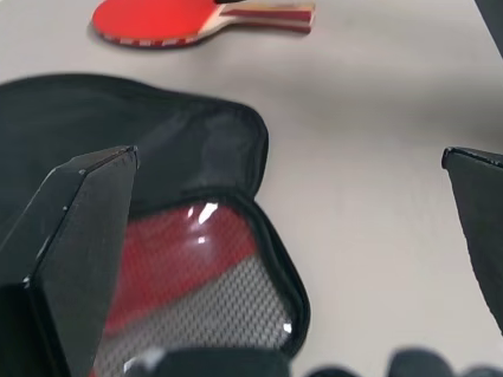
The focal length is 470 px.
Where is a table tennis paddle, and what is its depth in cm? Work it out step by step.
Pixel: (172, 13)
Edges: (92, 19), (313, 6)
Span in pixels = √((313 - 92)² + (19 - 6)²) = 221 px
True span ≈ 24.2 cm
Distance from the camera = focal length × true span / span in pixels = 470 × 24.2 / 221 = 51.5 cm
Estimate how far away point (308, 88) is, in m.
0.397
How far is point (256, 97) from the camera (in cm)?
39.1
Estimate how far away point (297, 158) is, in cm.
32.9
